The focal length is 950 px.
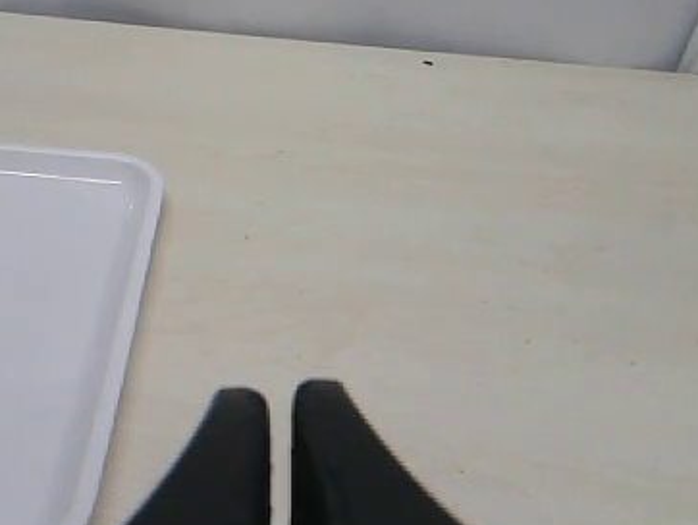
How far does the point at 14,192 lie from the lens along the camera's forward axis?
490mm

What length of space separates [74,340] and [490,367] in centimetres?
18.5

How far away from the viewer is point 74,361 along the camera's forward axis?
0.399 metres

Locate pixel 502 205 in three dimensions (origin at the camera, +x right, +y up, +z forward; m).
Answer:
(0.085, 0.032, 0.547)

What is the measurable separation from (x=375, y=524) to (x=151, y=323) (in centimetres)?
35.6

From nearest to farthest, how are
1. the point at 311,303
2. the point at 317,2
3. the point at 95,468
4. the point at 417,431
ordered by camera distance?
the point at 95,468 → the point at 417,431 → the point at 311,303 → the point at 317,2

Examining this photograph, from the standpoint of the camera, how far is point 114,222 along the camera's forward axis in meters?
0.481

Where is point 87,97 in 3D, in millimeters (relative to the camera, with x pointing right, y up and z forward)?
(-167, 106, 592)

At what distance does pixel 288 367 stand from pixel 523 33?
0.386m

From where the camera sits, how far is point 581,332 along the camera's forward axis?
464mm

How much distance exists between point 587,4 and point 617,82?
0.059m

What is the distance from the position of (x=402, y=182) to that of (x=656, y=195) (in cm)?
14.9

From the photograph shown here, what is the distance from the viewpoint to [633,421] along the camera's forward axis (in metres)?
0.421

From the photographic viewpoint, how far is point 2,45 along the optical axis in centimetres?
63.7

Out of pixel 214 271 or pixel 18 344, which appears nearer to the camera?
pixel 18 344

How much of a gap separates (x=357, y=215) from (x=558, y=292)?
4.37 inches

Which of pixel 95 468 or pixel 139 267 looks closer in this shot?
pixel 95 468

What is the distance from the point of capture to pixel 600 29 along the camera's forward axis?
2.295 feet

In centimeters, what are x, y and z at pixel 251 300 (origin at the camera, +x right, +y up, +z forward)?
(-4.6, -1.8, 45.0)

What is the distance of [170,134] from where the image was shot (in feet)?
1.858

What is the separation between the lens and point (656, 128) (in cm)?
64.8

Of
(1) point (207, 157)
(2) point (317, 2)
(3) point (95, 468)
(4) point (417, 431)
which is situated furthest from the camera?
(2) point (317, 2)

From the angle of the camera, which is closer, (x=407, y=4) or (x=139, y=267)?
(x=139, y=267)
